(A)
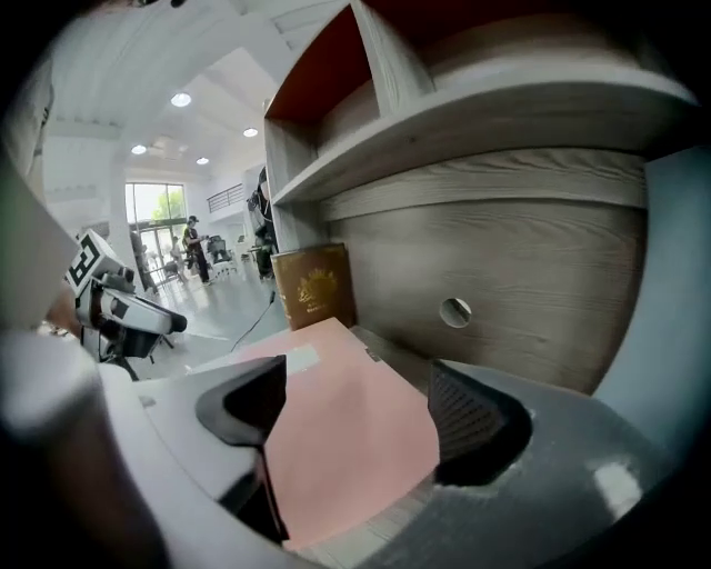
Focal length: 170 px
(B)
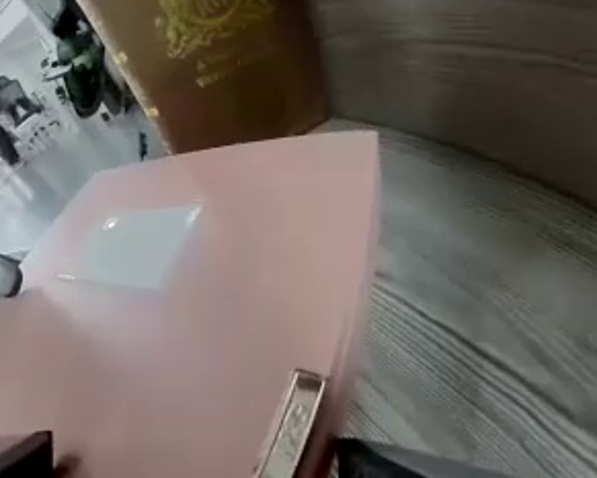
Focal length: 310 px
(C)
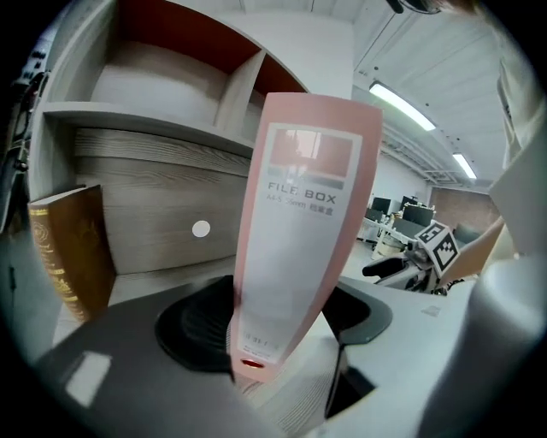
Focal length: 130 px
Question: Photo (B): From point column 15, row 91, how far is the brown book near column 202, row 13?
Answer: ~4651 millimeters

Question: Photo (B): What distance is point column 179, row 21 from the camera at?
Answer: ~199 millimeters

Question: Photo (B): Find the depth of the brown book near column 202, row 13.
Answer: ~206 millimeters

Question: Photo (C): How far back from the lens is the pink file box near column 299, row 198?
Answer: ~68 millimeters

